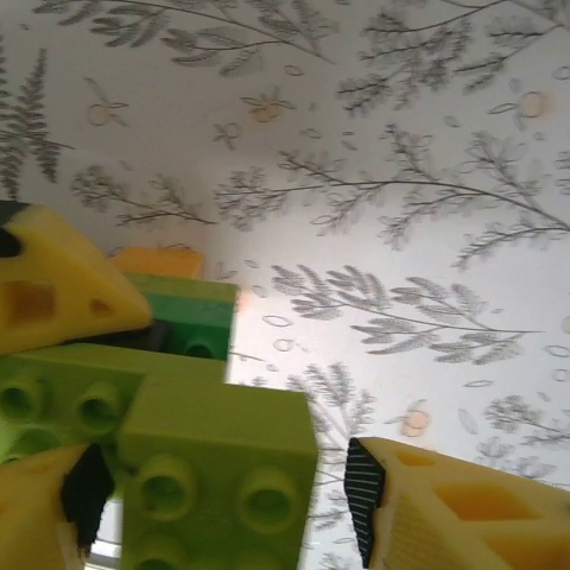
If the photo were rotated 90 degrees clockwise, which would be further right: the dark green brick at (190, 321) or the lime brick at (216, 469)?
Options: the dark green brick | the lime brick
Answer:
the dark green brick
If the true camera distance of the lime brick at (216, 469) were mistakenly recorded as the distance of the dark green brick at (190, 321), would the recorded value for the dark green brick at (190, 321) be too low or too high?
Options: too low | too high
Answer:
too low
If the only one of the dark green brick at (190, 321) and the lime brick at (216, 469) left unmoved is the one nearest the lens, is the dark green brick at (190, 321) left unmoved?
Options: yes | no
Answer:
no
